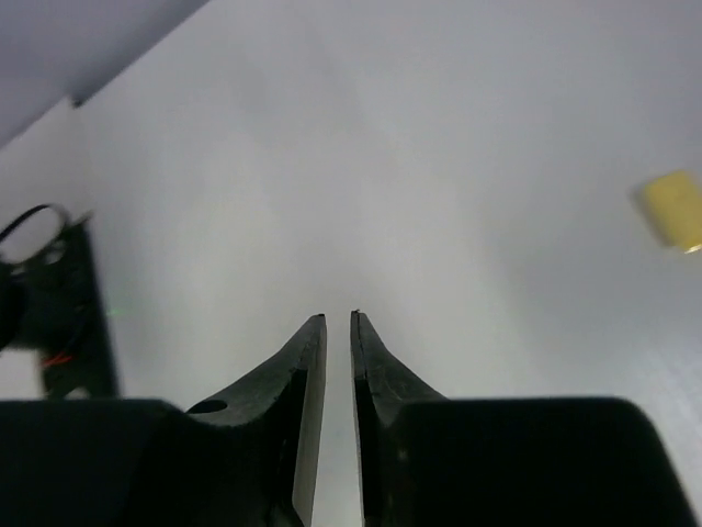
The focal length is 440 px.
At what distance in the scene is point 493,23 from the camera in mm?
324

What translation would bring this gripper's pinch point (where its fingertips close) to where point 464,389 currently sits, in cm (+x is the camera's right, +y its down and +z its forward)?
(7.6, 5.8, 12.4)

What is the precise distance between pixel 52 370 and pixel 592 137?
50.2 cm

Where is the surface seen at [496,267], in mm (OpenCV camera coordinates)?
(93, 0, 283)

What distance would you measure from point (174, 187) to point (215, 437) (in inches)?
16.19

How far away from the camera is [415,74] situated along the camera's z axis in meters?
0.340

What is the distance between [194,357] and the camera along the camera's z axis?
0.360 m

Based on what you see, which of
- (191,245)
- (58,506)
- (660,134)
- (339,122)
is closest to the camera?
(58,506)

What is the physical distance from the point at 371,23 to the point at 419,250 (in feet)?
0.685

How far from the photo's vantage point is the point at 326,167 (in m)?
0.352

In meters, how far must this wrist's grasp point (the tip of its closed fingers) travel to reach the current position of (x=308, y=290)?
0.185

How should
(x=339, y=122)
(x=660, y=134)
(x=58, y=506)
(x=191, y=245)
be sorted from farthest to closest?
(x=191, y=245)
(x=339, y=122)
(x=660, y=134)
(x=58, y=506)

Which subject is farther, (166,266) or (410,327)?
(166,266)

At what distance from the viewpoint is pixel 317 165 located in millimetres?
355

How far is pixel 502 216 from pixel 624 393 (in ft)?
0.414

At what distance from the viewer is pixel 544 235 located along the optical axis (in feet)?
0.905

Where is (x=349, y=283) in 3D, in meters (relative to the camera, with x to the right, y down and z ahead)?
(-0.003, 0.012, 0.320)

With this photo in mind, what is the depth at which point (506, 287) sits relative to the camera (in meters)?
0.278

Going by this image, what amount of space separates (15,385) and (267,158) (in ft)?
1.157

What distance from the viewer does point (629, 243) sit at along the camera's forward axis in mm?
257

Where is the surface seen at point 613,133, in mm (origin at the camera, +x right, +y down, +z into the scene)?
(166, -85, 274)

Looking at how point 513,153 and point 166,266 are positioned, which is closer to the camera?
point 513,153

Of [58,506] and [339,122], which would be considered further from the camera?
[339,122]

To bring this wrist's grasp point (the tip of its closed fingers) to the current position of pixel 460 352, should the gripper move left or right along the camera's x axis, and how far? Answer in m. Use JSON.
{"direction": "right", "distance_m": 0.074}

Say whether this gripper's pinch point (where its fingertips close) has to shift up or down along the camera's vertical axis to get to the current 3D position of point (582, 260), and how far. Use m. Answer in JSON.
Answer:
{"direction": "up", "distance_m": 0.023}

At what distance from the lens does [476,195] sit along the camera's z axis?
0.981ft

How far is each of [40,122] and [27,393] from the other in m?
0.329
